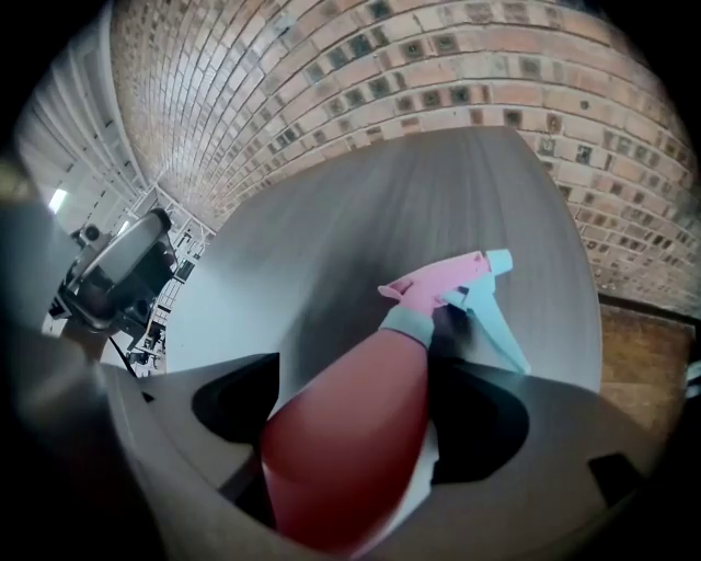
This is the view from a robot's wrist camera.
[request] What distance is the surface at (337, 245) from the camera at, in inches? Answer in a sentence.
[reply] Seen from the camera, the surface at (337, 245) lies at a depth of 8.4 inches.
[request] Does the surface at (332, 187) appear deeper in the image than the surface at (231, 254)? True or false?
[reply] false
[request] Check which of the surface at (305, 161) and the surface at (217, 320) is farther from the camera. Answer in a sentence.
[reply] Checking the surface at (305, 161) against the surface at (217, 320), the farther from the camera turns out to be the surface at (305, 161).
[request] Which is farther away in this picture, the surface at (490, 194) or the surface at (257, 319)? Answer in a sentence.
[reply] Of the pair the surface at (490, 194) and the surface at (257, 319), the one farther out is the surface at (257, 319).
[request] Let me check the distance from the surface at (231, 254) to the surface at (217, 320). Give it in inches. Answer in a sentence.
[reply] The actual distance between the surface at (231, 254) and the surface at (217, 320) is close to 8.4 inches.
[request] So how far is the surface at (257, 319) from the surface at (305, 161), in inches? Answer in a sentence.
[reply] distance from the surface at (257, 319) to the surface at (305, 161) is roughly 25.7 inches
